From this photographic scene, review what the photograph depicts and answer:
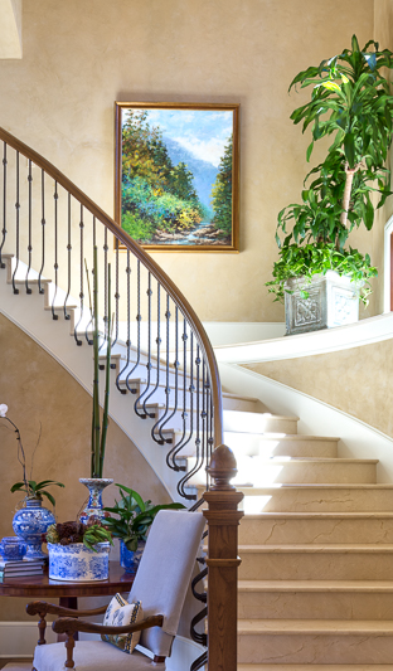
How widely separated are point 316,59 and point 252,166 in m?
1.16

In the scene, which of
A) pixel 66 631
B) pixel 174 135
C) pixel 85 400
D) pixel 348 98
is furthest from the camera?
pixel 174 135

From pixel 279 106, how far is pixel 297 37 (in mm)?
677

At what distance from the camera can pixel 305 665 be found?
403 cm

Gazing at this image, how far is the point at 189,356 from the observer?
7.53 metres

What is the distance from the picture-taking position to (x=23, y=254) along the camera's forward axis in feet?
26.8

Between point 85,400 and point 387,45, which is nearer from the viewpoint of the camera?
point 85,400

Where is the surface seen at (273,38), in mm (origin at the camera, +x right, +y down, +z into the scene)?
(728, -2792, 8529)

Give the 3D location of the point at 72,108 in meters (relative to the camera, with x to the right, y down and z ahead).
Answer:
(-1.15, -2.10, 8.40)

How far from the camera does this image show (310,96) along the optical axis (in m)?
8.56

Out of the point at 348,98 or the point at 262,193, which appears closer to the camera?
the point at 348,98

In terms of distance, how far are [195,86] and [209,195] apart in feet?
3.38

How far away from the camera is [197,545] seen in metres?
4.11

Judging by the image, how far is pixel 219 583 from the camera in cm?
358

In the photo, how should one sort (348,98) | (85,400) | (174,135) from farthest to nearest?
(174,135) > (348,98) > (85,400)

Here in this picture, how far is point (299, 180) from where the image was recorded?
27.9ft

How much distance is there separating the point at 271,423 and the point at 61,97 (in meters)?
3.81

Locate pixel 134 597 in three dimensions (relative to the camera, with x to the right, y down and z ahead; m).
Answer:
(-0.30, 1.25, 4.27)

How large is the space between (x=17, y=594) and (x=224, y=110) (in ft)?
18.4

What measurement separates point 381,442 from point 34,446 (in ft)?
7.47

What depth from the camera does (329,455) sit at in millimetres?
6297

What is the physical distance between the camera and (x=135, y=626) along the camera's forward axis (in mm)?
3898
